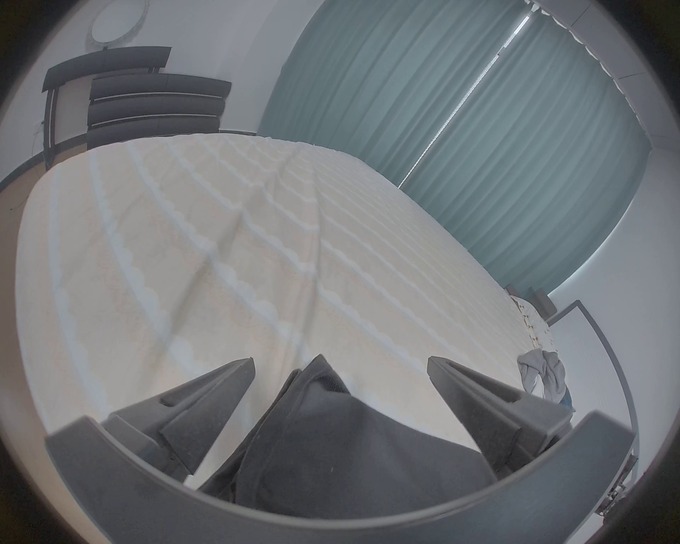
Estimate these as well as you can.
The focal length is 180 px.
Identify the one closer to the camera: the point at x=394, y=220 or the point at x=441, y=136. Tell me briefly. It's the point at x=394, y=220.
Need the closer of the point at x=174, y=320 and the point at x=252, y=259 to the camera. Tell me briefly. Closer: the point at x=174, y=320
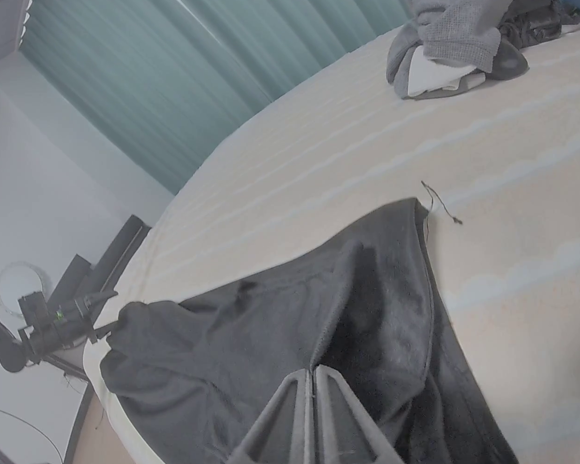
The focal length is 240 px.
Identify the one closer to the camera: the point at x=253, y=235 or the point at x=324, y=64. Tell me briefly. It's the point at x=253, y=235.
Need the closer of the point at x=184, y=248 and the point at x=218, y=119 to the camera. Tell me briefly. Closer: the point at x=184, y=248
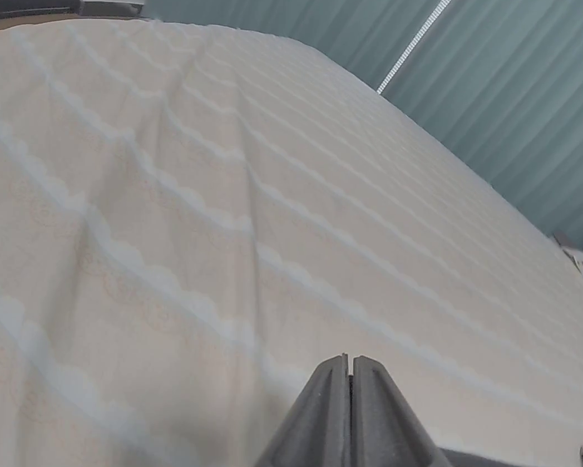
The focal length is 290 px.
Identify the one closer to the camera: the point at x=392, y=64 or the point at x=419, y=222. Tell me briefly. It's the point at x=419, y=222.
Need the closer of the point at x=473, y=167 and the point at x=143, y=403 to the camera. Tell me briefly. Closer: the point at x=143, y=403
